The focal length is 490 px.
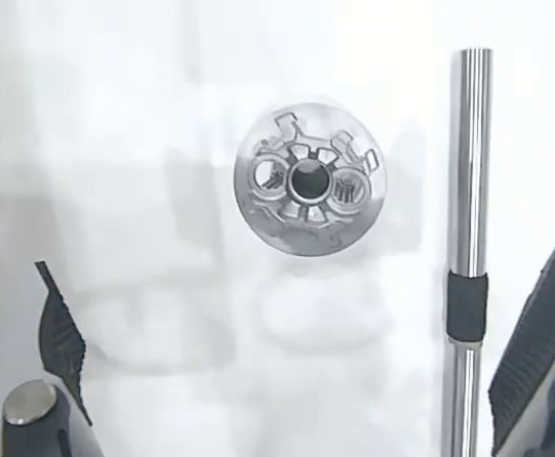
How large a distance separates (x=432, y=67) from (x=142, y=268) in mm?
180

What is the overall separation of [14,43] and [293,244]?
18.0 cm

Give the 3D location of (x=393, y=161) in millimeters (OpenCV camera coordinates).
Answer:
(56, -29, 235)

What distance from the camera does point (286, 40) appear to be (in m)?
0.231

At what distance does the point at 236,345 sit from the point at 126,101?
0.455ft

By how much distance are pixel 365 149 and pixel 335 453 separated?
180 millimetres

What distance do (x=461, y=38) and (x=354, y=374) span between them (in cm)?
17.8

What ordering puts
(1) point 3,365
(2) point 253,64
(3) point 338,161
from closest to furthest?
(1) point 3,365
(3) point 338,161
(2) point 253,64

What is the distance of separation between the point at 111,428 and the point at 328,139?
0.717 feet

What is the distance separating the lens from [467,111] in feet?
0.718

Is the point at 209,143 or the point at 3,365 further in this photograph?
the point at 209,143

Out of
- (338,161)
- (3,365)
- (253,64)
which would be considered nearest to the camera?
(3,365)

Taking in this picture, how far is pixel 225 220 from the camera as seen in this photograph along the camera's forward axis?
0.258 metres

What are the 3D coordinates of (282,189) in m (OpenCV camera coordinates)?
(0.002, -0.013, 0.191)

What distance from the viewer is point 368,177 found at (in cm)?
18.7

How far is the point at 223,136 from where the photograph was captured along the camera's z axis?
247 mm

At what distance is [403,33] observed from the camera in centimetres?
22.1

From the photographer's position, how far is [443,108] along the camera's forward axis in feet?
0.738

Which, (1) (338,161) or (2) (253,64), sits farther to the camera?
(2) (253,64)

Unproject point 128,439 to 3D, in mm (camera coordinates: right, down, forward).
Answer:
(-85, 124, 297)

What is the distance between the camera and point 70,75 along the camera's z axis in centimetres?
25.4

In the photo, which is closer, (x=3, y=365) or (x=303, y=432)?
(x=3, y=365)

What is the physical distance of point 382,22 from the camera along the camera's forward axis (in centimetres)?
22.1
